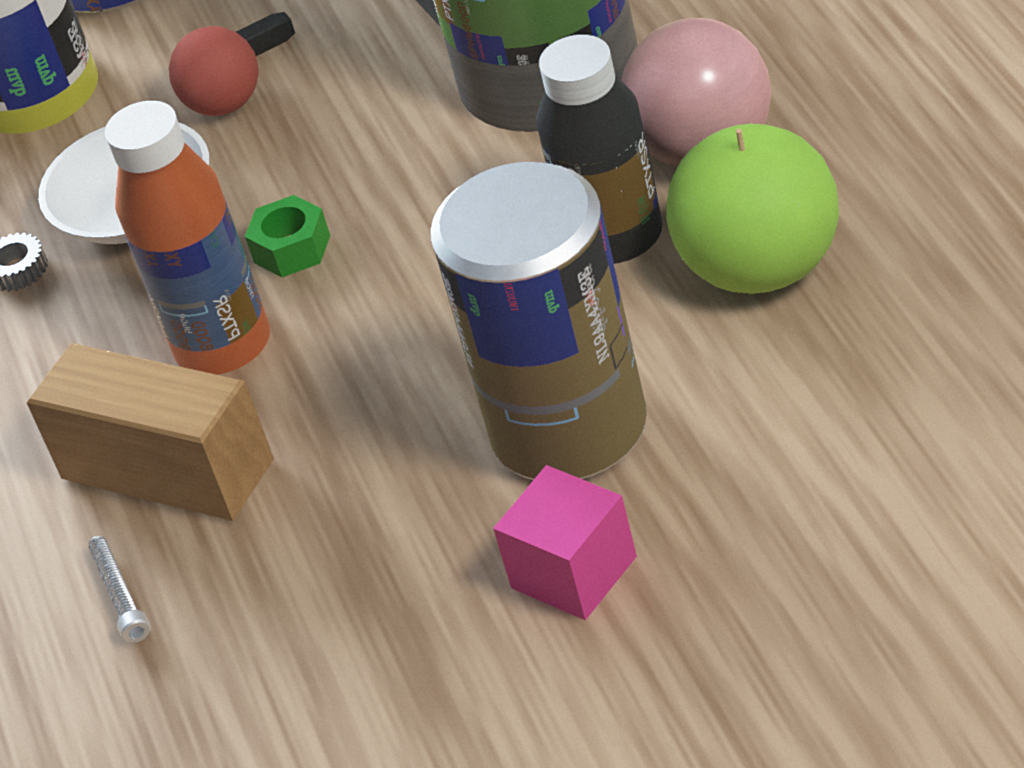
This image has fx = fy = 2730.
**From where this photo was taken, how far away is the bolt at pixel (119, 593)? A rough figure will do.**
~43 inches.

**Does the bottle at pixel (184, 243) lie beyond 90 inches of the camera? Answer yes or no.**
No.

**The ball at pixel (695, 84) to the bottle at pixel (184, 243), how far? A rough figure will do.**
~9 inches.

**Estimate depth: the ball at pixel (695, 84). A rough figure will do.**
~46 inches.

